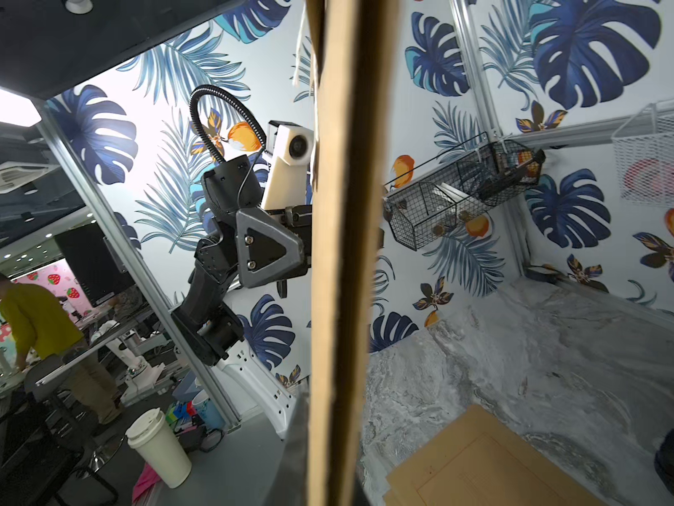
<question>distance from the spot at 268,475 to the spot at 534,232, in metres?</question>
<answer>0.969 m.</answer>
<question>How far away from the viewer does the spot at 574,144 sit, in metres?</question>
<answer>0.671 m.</answer>
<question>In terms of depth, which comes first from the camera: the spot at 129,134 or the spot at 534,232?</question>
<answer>The spot at 129,134.</answer>
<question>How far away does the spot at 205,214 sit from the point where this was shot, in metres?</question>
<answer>0.723 m.</answer>
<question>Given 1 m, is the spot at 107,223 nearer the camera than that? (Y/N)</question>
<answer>Y.</answer>
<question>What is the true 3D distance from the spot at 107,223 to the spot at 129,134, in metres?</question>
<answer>0.209 m.</answer>
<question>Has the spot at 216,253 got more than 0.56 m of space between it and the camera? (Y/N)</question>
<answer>N.</answer>
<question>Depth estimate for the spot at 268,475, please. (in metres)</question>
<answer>0.666 m.</answer>
